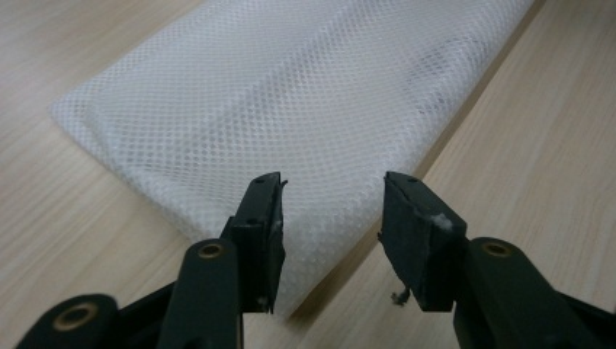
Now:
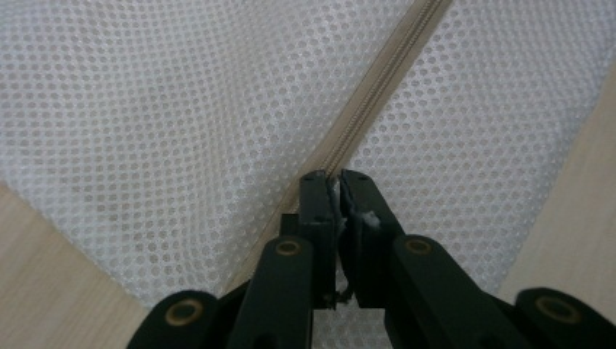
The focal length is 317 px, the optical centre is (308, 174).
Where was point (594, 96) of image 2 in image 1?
out of view
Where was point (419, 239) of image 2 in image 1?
on the gripper
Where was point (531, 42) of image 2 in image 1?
out of view
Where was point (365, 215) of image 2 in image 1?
on the gripper
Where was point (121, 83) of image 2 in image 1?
hidden
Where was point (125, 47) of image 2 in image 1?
hidden
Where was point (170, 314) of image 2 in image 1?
on the gripper
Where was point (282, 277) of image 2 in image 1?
on the gripper
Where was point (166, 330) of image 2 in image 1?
on the gripper
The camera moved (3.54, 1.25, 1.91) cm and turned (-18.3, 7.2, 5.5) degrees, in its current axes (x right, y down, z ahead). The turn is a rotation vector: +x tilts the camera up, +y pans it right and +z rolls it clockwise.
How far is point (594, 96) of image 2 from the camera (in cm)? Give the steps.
Match in image 1: out of view, so can't triangulate
Depth by eye ≈ 10.7 cm
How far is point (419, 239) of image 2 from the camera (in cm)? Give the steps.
Match in image 1: it moves with the camera, so can't triangulate
Depth by eye ≈ 7.1 cm
